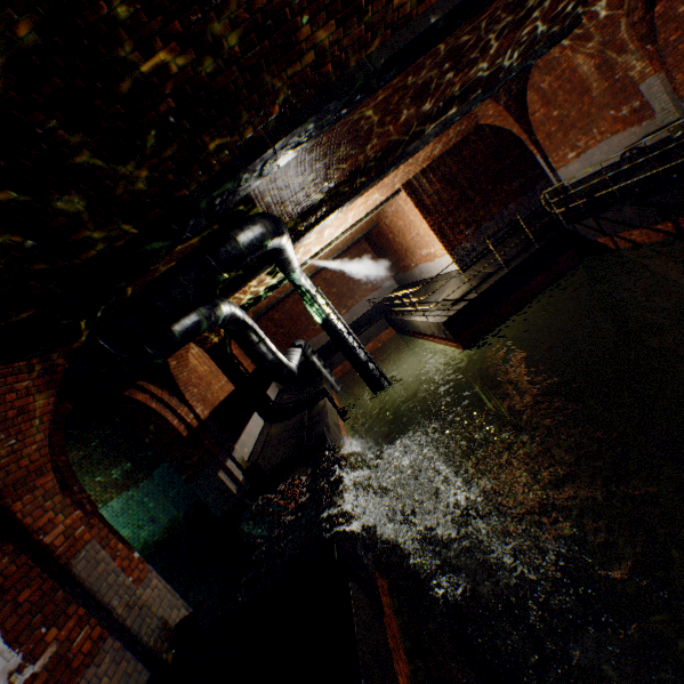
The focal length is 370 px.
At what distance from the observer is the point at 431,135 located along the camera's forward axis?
8.65m

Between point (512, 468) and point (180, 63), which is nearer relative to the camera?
point (180, 63)

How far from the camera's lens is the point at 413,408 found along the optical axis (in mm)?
20675

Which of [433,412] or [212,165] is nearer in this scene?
[212,165]

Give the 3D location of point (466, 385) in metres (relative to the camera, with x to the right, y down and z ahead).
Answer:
(5.13, 1.81, 14.96)

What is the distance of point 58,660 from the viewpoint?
11.3 feet

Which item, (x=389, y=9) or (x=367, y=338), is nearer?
(x=389, y=9)

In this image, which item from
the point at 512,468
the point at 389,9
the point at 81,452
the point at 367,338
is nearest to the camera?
the point at 389,9

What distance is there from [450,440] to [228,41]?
50.1 feet

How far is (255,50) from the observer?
2.84 metres

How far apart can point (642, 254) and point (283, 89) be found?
10215 millimetres

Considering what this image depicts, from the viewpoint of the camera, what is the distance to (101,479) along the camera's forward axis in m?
8.73

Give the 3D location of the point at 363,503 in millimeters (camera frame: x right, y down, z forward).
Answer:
(478, 3525, 7915)

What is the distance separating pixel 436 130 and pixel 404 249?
9232 mm

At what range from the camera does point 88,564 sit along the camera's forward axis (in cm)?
409

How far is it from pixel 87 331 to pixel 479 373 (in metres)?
10.9

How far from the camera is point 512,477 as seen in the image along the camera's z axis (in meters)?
11.1

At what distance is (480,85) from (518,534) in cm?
1104

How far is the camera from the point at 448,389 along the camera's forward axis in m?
18.2

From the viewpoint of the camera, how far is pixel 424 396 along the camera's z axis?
811 inches

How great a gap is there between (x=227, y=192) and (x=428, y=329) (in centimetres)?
1101

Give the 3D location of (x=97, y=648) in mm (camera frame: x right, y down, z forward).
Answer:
(-2555, 3209, 3796)

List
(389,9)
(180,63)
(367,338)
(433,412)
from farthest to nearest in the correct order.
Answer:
(367,338) > (433,412) > (389,9) > (180,63)
